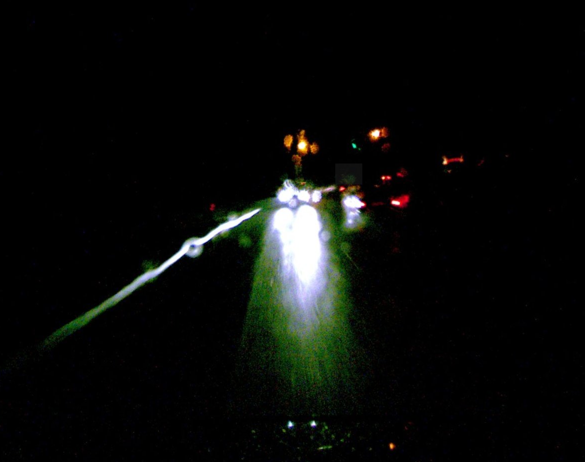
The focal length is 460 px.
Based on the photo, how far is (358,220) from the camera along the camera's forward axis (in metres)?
17.5

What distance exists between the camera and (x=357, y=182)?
1750 inches

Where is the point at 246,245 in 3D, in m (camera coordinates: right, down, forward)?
(-1.30, 0.41, 12.85)

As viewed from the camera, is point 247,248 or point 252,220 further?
point 252,220

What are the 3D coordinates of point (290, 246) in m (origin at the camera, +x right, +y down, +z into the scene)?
(-0.05, 0.40, 11.88)

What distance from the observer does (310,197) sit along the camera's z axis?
107ft

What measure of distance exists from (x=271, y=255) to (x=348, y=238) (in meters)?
2.99

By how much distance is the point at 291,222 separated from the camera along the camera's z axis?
18819mm

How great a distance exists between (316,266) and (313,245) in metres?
2.92

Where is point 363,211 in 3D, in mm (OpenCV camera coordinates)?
(2570, -701, 16643)

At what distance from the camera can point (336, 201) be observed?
34.1 metres

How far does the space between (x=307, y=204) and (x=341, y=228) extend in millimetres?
15627

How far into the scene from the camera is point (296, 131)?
78.4m

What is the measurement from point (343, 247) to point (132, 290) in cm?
557

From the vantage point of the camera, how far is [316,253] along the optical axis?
10.6 m

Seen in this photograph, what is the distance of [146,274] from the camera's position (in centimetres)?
821

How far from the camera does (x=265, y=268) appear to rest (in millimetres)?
9332

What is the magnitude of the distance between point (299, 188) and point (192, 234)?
63.2 feet

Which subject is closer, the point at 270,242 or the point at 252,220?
the point at 270,242

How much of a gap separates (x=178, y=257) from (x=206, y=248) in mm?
2354
